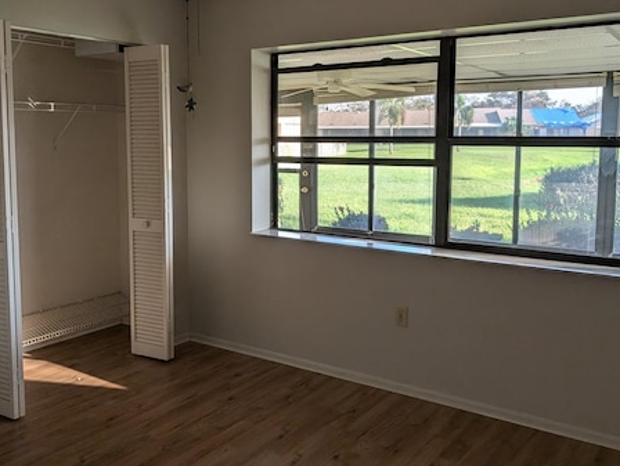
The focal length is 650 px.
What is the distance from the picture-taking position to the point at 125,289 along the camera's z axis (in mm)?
5219

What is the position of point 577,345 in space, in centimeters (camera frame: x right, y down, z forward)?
(133, 55, 335)

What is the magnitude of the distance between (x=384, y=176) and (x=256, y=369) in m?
1.48

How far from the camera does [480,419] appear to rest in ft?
11.7

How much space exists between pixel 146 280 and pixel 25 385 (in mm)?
965

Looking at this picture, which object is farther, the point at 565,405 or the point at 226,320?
the point at 226,320

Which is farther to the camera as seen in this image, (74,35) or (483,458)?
(74,35)

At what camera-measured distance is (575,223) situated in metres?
3.49

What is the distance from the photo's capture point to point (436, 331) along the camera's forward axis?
3.78 meters

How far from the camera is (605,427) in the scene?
3.32 metres

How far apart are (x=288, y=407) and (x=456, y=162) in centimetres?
169

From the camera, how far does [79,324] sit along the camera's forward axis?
484cm

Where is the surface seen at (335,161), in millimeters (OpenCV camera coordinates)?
(165, -470, 4250)

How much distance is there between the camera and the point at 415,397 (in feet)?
12.6

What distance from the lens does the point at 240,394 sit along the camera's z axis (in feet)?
12.5

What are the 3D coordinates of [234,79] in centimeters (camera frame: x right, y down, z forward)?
(-51, -104, 437)

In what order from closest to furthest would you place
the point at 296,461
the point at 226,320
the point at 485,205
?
1. the point at 296,461
2. the point at 485,205
3. the point at 226,320

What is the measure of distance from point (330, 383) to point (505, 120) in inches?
72.9

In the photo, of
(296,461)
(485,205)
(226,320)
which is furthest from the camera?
(226,320)

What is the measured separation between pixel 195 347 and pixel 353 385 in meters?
1.24

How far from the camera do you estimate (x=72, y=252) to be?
15.8 feet

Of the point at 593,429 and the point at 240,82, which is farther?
the point at 240,82

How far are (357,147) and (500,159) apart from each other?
911 mm
